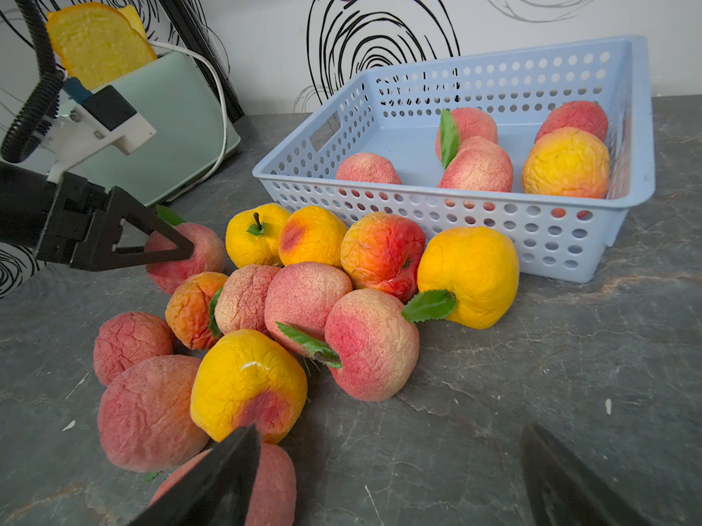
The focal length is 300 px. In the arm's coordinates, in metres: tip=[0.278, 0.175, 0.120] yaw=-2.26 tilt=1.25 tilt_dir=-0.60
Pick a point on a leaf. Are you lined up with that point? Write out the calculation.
Leaf: pixel (432, 305)
Where the gripper would land if lowered straight down: (443, 503)
Gap right in the image ≈ 0.011 m, after correcting for the viewing angle (in raw pixels, the point is left of the landing spot)
Gap up in the image ≈ 0.096 m
Image right, in the arm's axes = (cos(yaw), sin(yaw)) = (cos(-2.26), sin(-2.26)) = (-0.636, -0.772)
Image up, in the arm's axes = (-sin(yaw), cos(yaw)) = (0.772, -0.636)
Move = gap right * image right + gap up * image up = 0.011 * (-0.636, -0.772) + 0.096 * (0.772, -0.636) = (0.067, -0.070) m
New position = tip + move = (0.278, 0.175) + (0.067, -0.070) = (0.345, 0.105) m
Distance to move = sqrt(0.067^2 + (-0.070)^2) = 0.097 m
Lined up (within 0.02 m)? 0.097 >= 0.02, so no
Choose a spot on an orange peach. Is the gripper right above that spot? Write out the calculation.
Orange peach: pixel (187, 310)
Where the gripper would land if lowered straight down: (443, 503)
Gap right in the image ≈ -0.195 m
Gap up in the image ≈ 0.124 m
Image right, in the arm's axes = (cos(yaw), sin(yaw)) = (cos(-2.26), sin(-2.26)) = (-0.636, -0.772)
Image up, in the arm's axes = (-sin(yaw), cos(yaw)) = (0.772, -0.636)
Move = gap right * image right + gap up * image up = -0.195 * (-0.636, -0.772) + 0.124 * (0.772, -0.636) = (0.220, 0.072) m
New position = tip + move = (0.278, 0.175) + (0.220, 0.072) = (0.498, 0.247) m
Distance to move = sqrt(0.220^2 + 0.072^2) = 0.231 m
Lined up (within 0.02 m)? 0.231 >= 0.02, so no
